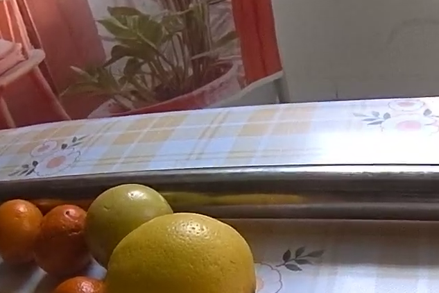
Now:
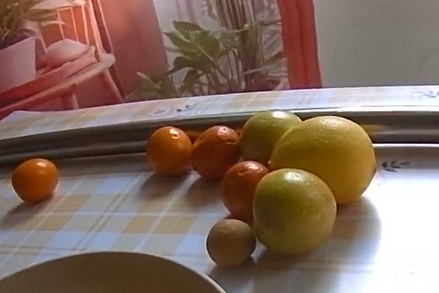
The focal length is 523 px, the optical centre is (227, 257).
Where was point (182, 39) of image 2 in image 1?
[119, 27]
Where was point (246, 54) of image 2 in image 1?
[192, 37]
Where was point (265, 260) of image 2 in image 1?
out of view
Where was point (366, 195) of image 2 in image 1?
out of view
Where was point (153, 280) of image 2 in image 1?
out of view
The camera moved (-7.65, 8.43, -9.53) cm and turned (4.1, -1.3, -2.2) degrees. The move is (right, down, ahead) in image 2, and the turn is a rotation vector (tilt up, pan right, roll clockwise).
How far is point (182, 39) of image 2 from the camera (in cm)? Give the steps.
Match in image 1: (119, 27)
Lens distortion: too large to triangulate
Estimated depth ≈ 105.4 cm
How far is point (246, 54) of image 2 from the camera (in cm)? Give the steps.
Match in image 1: (192, 37)
Lens distortion: too large to triangulate
Estimated depth ≈ 112.9 cm
